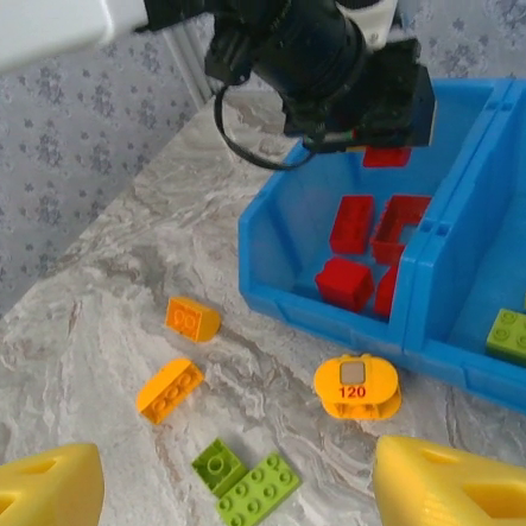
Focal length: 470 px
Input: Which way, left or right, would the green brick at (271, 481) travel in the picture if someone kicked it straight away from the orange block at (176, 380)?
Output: right
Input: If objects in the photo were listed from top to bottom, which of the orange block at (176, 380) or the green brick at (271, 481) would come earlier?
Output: the orange block
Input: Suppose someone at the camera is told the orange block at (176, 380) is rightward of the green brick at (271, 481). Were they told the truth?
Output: no
